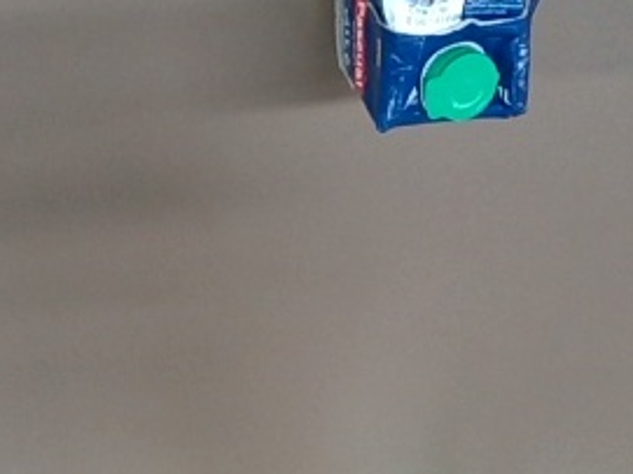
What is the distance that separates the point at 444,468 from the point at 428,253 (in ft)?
0.59

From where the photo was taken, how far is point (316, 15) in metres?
0.56

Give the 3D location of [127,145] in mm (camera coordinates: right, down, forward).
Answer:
(-125, -60, 588)

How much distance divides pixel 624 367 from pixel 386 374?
0.577 feet

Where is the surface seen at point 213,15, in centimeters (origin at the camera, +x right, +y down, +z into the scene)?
(-6.5, -13.9, 55.8)

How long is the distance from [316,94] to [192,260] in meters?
0.14

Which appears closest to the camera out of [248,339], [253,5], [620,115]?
[253,5]

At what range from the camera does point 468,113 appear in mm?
387

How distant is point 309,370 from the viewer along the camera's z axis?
0.66 meters

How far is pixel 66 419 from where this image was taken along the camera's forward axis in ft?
2.19

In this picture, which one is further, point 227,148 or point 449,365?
point 449,365

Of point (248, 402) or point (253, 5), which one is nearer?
point (253, 5)

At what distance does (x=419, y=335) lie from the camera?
2.155 ft

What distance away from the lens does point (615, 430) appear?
69.9 cm

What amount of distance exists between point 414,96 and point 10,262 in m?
0.35

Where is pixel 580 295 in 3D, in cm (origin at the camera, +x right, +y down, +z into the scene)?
(18.6, 4.1, 65.2)

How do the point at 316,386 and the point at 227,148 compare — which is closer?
the point at 227,148

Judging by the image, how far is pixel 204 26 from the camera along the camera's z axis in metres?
0.56

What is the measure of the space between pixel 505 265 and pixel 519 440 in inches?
5.81

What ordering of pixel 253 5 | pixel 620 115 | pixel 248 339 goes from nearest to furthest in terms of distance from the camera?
pixel 253 5 < pixel 620 115 < pixel 248 339

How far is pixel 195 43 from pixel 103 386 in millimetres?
261

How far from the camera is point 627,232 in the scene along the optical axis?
636mm

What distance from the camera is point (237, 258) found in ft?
2.05
